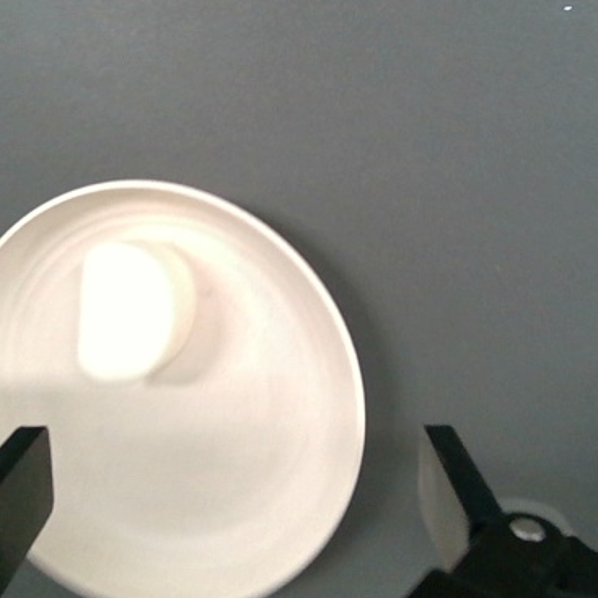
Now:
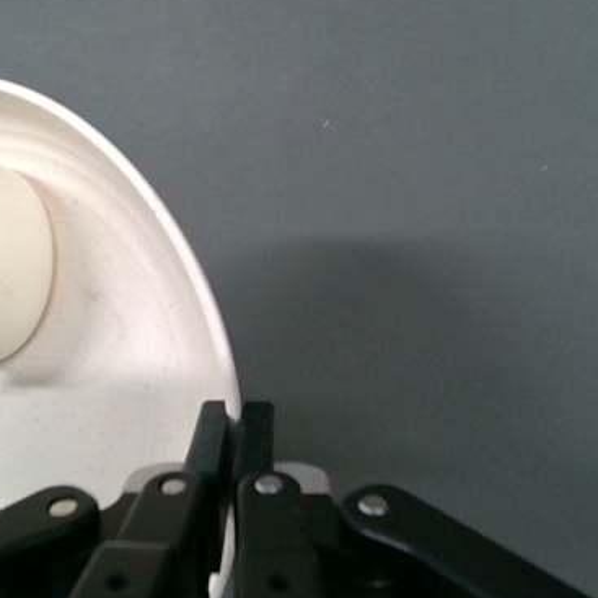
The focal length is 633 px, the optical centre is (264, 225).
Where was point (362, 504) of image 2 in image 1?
on the gripper
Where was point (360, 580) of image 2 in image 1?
on the gripper
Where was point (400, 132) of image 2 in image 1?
out of view
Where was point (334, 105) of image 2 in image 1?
out of view
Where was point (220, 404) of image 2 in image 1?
on the gripper
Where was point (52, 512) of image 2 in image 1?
on the gripper
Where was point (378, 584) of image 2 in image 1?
on the gripper
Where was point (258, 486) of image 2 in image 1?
on the gripper
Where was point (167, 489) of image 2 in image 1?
on the gripper
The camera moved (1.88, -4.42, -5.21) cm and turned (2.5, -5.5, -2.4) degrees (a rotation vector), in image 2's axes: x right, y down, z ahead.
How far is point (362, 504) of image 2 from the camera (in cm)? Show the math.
Match in image 1: it moves with the camera, so can't triangulate
Depth by eye: about 11.1 cm
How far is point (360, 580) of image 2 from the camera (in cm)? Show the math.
Match in image 1: it moves with the camera, so can't triangulate
Depth by eye: about 10.7 cm
